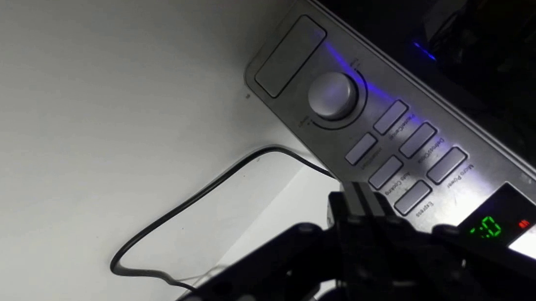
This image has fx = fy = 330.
If the small button at pixel (366, 142) and the dark display at pixel (507, 214) were packed in a box in reverse order from how the photo shows them, which side would the small button at pixel (366, 142) be on, right or left?
A: right B: left
Answer: A
From the camera's view, which side of the round knob at pixel (332, 93) should I push, left or right, to slide it toward the dark display at pixel (507, 214)?
A: left B: right
Answer: A
If this image were split down the middle into two tiles, which tile would hold the small button at pixel (366, 142), left or right?
A: left B: right
Answer: B
